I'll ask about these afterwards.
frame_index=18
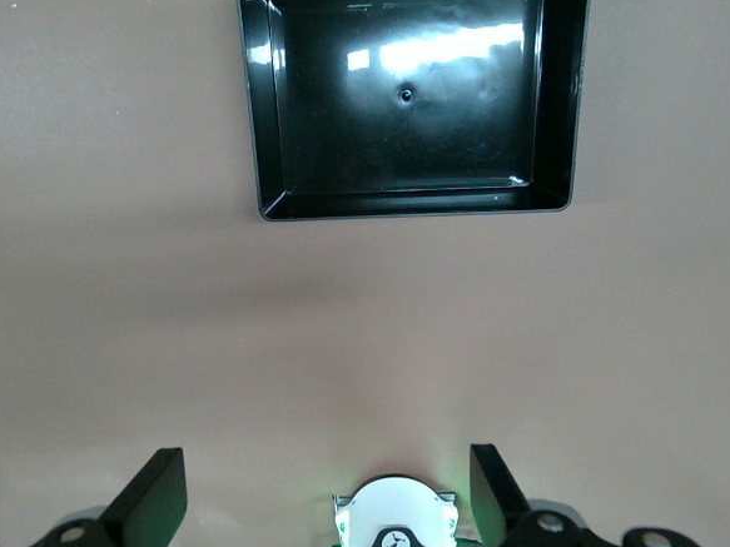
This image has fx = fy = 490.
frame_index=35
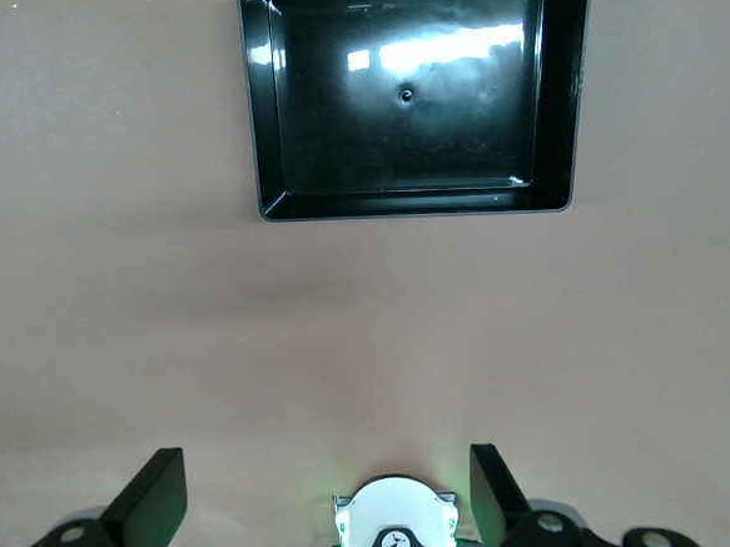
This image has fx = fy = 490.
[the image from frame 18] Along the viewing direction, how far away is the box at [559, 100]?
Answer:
519 millimeters
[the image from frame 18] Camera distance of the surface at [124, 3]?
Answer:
541 millimeters
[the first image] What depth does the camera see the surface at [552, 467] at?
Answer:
723 millimeters
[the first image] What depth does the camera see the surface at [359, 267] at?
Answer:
633 millimeters
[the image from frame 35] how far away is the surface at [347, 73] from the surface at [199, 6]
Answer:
180 millimeters
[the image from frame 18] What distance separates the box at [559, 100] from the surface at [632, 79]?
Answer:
109 millimeters
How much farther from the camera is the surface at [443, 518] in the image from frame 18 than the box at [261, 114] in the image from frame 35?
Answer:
183 millimeters
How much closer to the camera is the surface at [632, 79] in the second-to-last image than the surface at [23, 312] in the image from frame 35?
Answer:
118 millimeters
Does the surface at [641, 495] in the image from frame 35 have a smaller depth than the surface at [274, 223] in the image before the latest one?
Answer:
No
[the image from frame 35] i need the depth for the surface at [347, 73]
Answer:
561 millimeters
